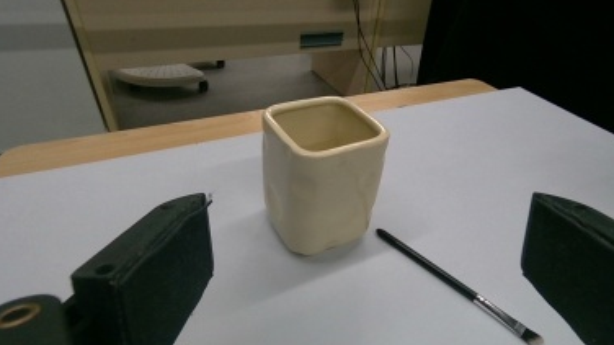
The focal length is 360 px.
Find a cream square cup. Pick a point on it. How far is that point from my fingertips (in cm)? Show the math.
Where the fingertips would meet: at (360, 211), depth ≈ 11.4 cm
Cream square cup: at (324, 138), depth ≈ 32.3 cm
Ahead = object depth − fingertip depth = 32.3 − 11.4 = 20.9 cm
Right of the fingertips ≈ -1.5 cm
Down from the fingertips ≈ -5.3 cm
Straight-line distance = √(ahead² + right² + down²) = √(20.9² + (-1.5)² + (-5.3)²) = 21.6 cm
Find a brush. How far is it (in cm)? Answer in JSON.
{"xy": [523, 332], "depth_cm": 26.5}
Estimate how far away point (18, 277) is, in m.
0.265
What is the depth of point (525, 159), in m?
0.468
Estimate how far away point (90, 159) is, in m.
0.410
